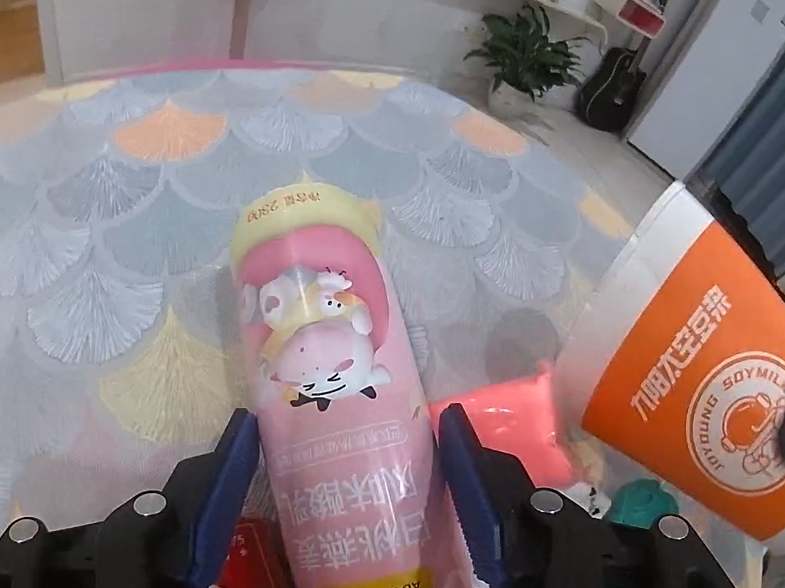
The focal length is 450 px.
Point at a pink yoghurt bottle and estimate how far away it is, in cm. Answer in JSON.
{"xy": [377, 555], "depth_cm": 9.1}
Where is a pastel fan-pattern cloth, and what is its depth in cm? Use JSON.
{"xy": [19, 339], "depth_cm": 13.5}
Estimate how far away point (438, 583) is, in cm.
9.0
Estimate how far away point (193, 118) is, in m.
0.21
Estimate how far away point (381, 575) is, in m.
0.09
